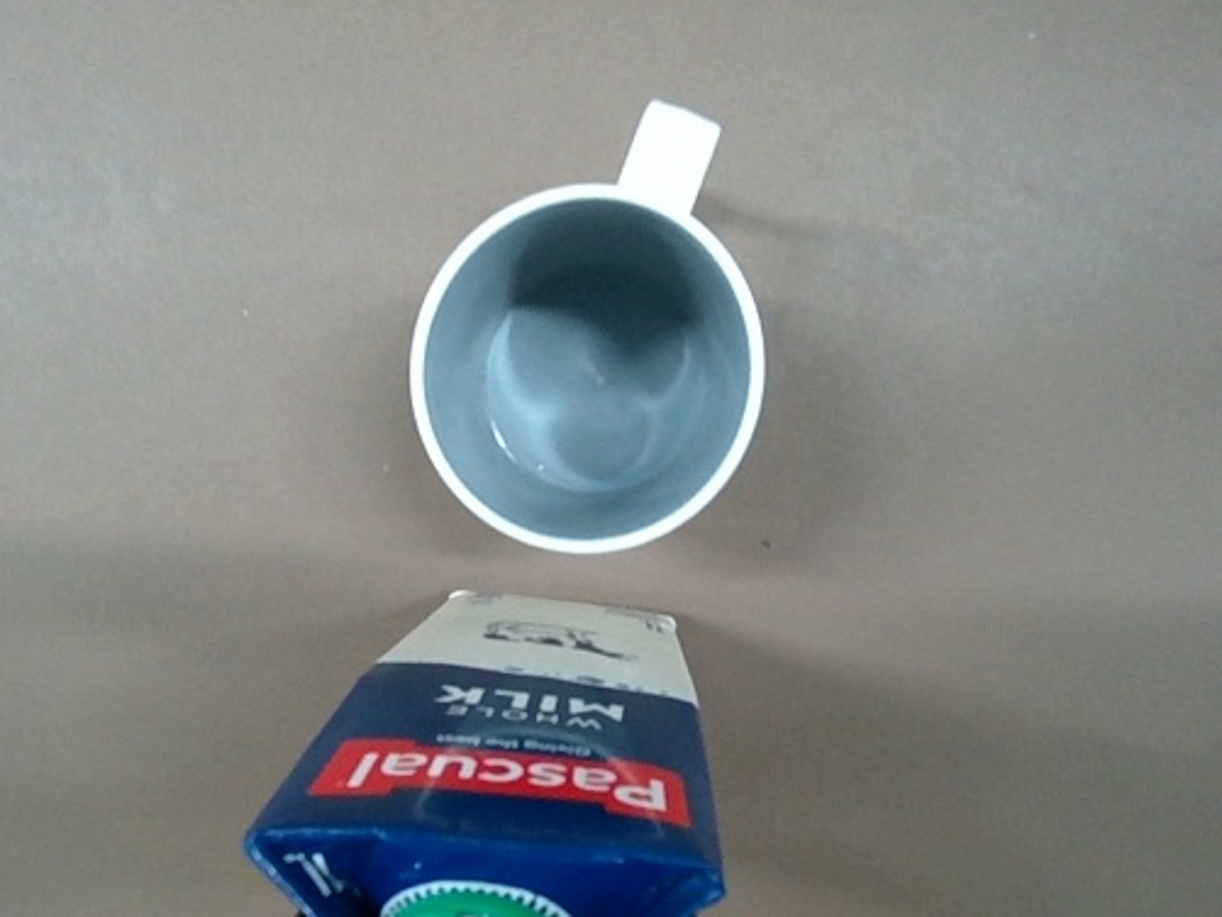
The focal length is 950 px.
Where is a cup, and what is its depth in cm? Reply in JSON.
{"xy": [586, 352], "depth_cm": 30.3}
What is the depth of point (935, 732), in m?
0.326
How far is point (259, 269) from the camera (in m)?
0.309
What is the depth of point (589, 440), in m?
0.308
